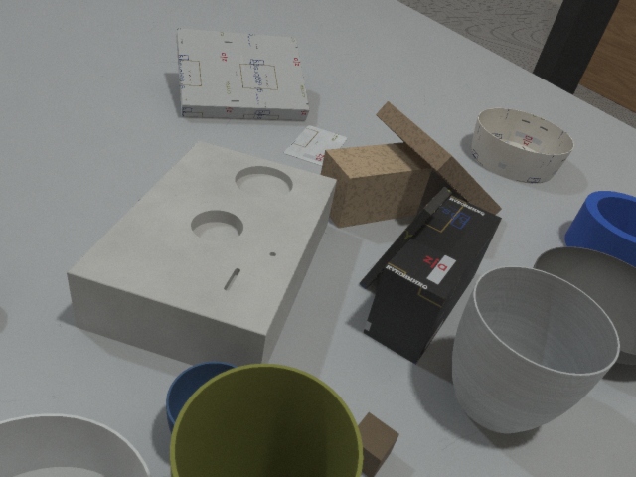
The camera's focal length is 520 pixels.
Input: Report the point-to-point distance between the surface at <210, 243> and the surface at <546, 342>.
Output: About 26 centimetres
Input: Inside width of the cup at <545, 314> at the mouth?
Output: About 9 centimetres
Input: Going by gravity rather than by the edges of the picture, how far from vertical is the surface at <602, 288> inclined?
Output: About 54°
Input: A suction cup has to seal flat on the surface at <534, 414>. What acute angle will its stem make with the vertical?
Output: About 81°
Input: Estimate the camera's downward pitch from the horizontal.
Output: About 38°
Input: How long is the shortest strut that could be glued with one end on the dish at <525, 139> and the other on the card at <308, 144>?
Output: About 17 centimetres
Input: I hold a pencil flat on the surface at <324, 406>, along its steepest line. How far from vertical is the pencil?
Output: About 1°
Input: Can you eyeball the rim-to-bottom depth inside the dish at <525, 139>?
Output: About 4 centimetres
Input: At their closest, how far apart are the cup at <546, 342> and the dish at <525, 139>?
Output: About 30 centimetres
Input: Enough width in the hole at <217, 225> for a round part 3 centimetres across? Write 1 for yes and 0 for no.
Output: 1
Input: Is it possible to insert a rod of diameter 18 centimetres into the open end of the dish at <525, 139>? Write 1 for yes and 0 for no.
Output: 0
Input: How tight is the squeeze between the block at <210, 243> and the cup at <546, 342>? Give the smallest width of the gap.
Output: About 12 centimetres
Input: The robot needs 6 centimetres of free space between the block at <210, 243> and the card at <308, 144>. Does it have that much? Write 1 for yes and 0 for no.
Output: 1
